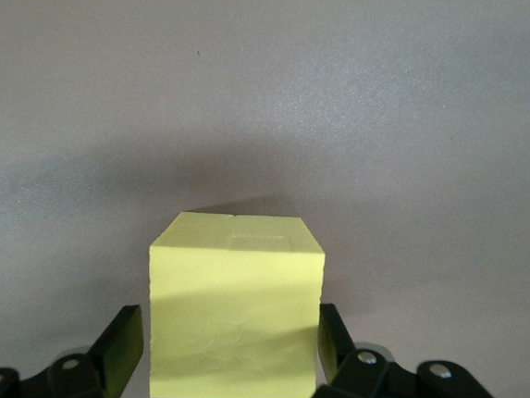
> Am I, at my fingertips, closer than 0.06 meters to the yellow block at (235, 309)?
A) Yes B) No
A
